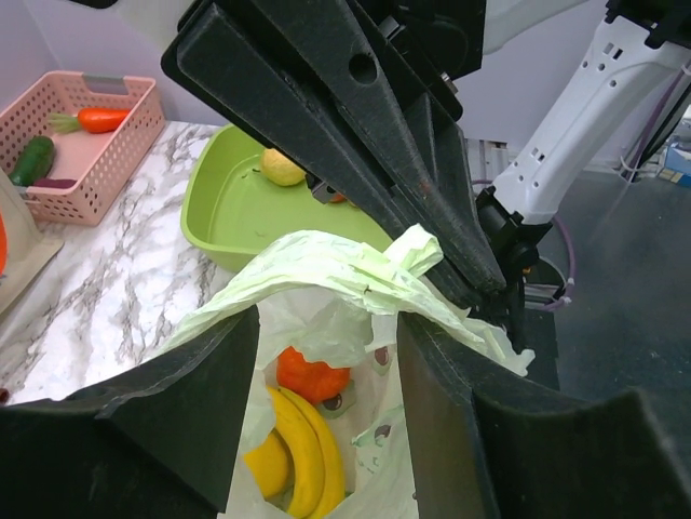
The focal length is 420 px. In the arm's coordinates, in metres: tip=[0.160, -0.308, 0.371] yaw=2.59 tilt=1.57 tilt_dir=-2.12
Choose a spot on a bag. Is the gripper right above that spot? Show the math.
Bag: at (317, 270)
Spot straight below the gripper: (330, 318)
Error right in the image ≈ -0.002 m
Error up in the image ≈ -0.002 m
Image right, in the arm's axes = (cos(yaw), sin(yaw)) = (cos(2.59), sin(2.59)) = (-0.852, 0.524)
Image up, in the arm's axes = (-sin(yaw), cos(yaw)) = (-0.524, -0.852)
Move = error right * image right + error up * image up = -0.002 * (-0.852, 0.524) + (-0.002) * (-0.524, -0.852) = (0.003, 0.001) m
New position = tip + move = (0.160, -0.308) + (0.003, 0.001) = (0.163, -0.307) m
Distance to move = sqrt(0.003^2 + 0.001^2) = 0.003 m
Lined up (within 0.02 m)? 0.003 < 0.02, so yes
